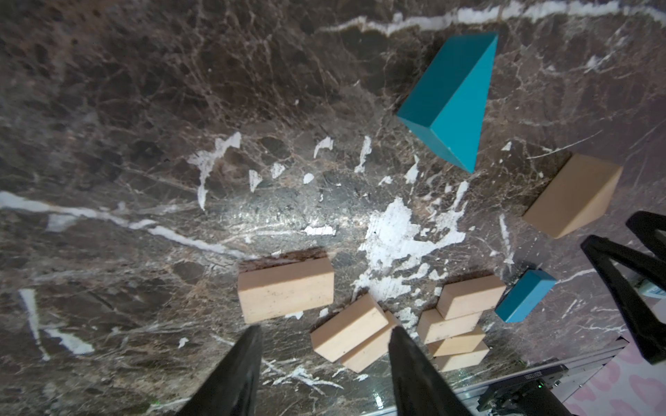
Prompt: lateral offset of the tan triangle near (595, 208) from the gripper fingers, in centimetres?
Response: It's 19.5 cm right.

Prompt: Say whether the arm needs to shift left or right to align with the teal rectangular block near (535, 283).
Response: The answer is right.

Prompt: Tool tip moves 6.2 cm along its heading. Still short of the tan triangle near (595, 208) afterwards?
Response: yes

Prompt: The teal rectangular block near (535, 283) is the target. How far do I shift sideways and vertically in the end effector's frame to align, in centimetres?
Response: Go 21.1 cm right and 8.1 cm down.

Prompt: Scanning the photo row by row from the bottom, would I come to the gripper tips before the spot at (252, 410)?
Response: No.

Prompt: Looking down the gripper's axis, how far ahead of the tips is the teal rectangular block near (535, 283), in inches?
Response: Around 4.5 in to go.

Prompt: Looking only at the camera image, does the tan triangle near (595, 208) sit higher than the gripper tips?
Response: Yes.

